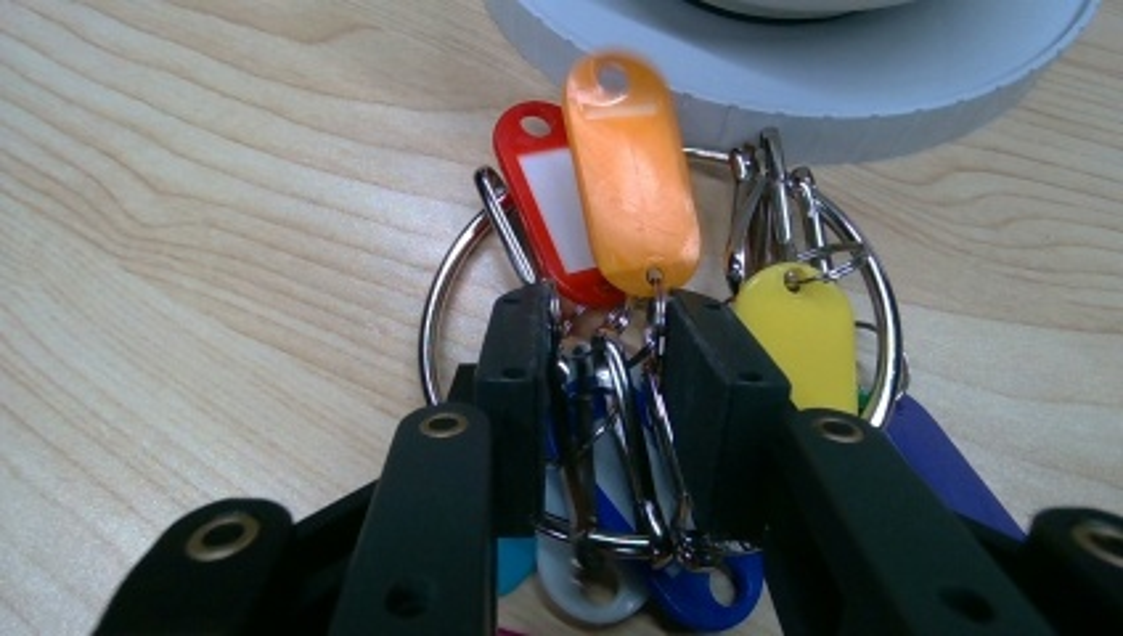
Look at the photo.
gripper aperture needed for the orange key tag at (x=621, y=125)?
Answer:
Roughly 2 centimeters
